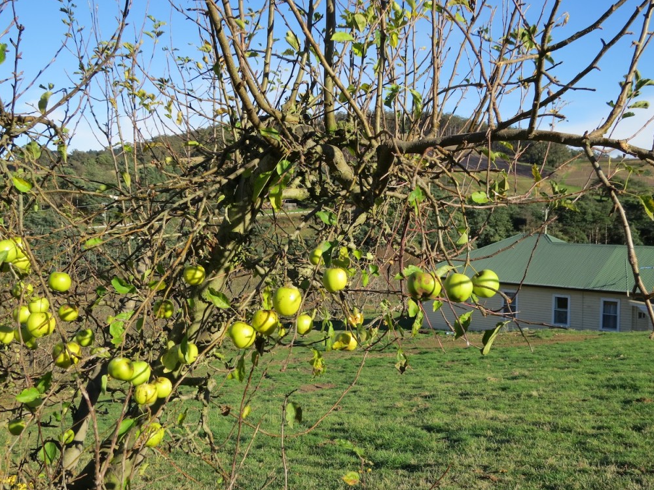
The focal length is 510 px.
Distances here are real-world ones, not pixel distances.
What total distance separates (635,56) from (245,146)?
128cm

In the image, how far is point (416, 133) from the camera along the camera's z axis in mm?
2074

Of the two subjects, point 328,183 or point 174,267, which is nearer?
point 174,267

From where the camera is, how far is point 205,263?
2.00 m

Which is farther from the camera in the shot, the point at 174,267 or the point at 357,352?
the point at 357,352

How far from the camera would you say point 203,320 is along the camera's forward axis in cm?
178

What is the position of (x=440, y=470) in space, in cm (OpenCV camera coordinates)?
(130, 257, 578)

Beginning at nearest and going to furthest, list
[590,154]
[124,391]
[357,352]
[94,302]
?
[590,154] < [94,302] < [124,391] < [357,352]

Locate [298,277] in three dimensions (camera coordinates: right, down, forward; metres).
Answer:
(-0.10, 0.11, 1.72)

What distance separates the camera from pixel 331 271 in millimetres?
1535

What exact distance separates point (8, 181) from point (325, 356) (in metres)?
14.0

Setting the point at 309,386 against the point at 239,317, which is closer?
the point at 239,317

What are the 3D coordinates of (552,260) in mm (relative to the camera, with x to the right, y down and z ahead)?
(9771, 652, 21913)

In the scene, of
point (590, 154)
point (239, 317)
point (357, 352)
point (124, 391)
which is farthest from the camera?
point (357, 352)

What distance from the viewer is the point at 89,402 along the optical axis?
1244mm

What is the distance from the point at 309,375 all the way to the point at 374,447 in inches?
249

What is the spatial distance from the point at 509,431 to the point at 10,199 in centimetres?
660

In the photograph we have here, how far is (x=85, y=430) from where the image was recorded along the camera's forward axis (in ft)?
8.88

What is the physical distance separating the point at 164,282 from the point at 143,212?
0.76 m

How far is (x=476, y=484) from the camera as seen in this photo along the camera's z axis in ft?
17.2

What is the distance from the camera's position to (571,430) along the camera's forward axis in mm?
6616

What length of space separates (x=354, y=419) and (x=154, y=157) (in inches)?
238

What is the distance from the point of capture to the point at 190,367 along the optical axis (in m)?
1.73
